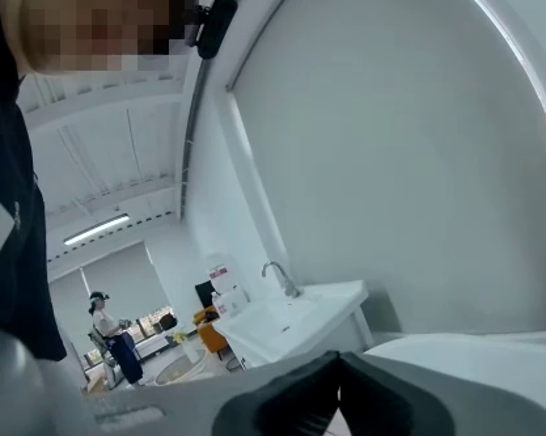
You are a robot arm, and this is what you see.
Estimate the distance from the camera to the point at (477, 358). -> The depth at the point at (477, 358) is 11.3 inches.
distance camera the point at (389, 314) -> The depth at the point at (389, 314) is 32.3 inches.
Could you estimate how far the point at (359, 111) is from the camera? -> The distance from the camera to the point at (359, 111) is 30.9 inches.
Find the depth of the point at (253, 191). -> The point at (253, 191) appears at a camera distance of 62.0 inches.
Depth to the point at (490, 165), please. -> As far as I can tell, the point at (490, 165) is 15.4 inches from the camera.
Figure out whether the point at (317, 259) or the point at (160, 257) is nearer the camera. -> Between the point at (160, 257) and the point at (317, 259), the lens is nearest to the point at (317, 259).
Let me check the distance from the point at (359, 111) to the point at (490, 165). -> Measured point to point, the point at (359, 111) and the point at (490, 165) are 22.5 inches apart.
